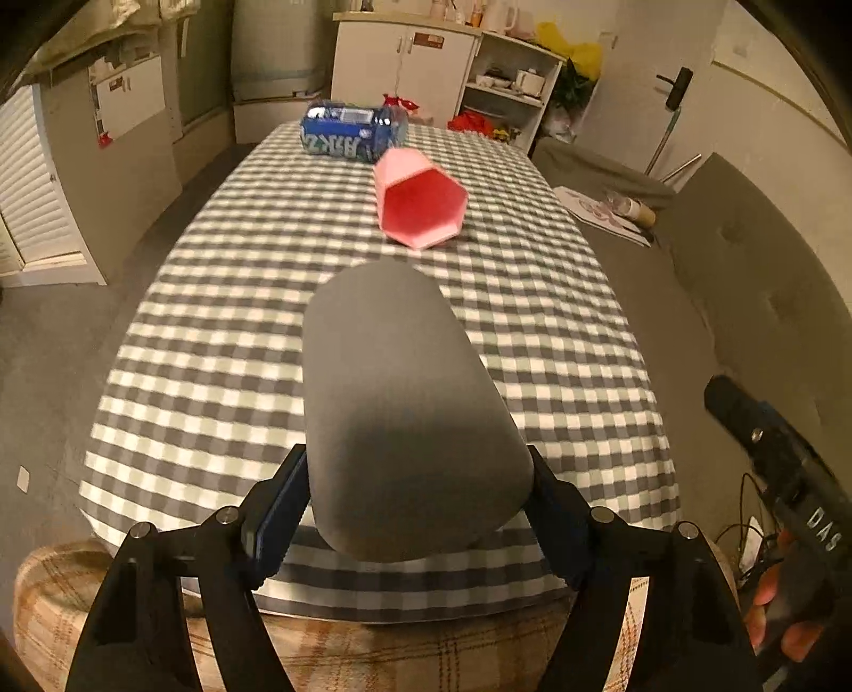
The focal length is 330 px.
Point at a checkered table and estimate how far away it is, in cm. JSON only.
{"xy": [213, 346], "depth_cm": 17.1}
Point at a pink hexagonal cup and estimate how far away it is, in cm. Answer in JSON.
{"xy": [421, 200], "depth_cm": 21.3}
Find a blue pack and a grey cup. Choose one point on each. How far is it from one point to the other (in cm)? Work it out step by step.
Blue pack: pixel (354, 132), depth ≈ 27.8 cm
Grey cup: pixel (400, 400), depth ≈ 8.4 cm
Offset in the image plane ≈ 26.0 cm
Depth offset = 27.8 − 8.4 = 19.4 cm
Distance = √(offset in the image plane² + depth offset²) = √(26.0² + 19.4²) = 32.4 cm
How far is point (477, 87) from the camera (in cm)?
131.0
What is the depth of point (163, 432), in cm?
13.8
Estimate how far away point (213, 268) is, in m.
0.202
